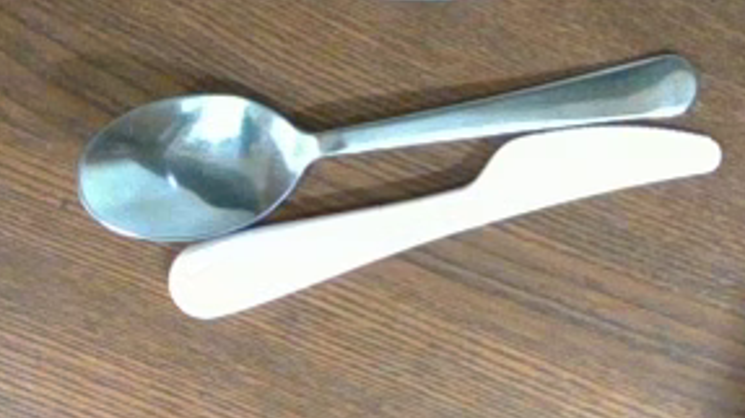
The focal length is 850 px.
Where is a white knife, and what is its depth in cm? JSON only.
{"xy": [237, 271], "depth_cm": 25.1}
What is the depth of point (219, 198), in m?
0.24
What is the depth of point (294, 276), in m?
0.25
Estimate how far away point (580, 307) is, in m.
0.26
